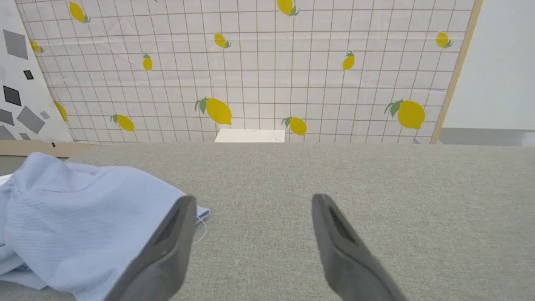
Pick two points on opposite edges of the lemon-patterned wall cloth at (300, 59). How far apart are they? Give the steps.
Physical size ≈ 123.8 cm
Edges: (39, 59), (457, 59)
Size in the image = 457 − 39 = 418 px
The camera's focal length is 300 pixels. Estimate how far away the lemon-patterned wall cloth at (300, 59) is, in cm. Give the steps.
Distance = focal length × physical size / size in the image = 300 × 123.8 / 418 = 88.9 cm
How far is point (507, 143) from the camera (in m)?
1.064
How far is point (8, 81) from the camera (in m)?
0.984
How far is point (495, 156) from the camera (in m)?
0.395
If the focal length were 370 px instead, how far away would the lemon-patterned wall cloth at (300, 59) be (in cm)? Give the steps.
Distance = focal length × physical size / size in the image = 370 × 123.8 / 418 = 109.6 cm
